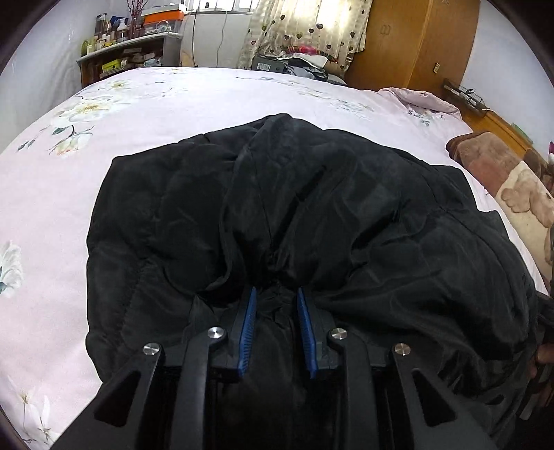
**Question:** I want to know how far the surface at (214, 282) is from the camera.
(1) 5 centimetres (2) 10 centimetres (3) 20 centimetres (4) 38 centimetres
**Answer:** (2)

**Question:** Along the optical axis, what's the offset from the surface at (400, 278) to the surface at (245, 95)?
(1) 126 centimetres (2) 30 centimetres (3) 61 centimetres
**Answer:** (2)

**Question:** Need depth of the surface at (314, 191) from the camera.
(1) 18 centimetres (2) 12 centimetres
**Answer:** (2)

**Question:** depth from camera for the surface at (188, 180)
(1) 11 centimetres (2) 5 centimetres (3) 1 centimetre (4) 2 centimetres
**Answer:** (1)

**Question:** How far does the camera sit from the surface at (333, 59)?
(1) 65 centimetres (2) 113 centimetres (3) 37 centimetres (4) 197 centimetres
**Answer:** (2)

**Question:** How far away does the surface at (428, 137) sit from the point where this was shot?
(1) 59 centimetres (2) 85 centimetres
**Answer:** (1)

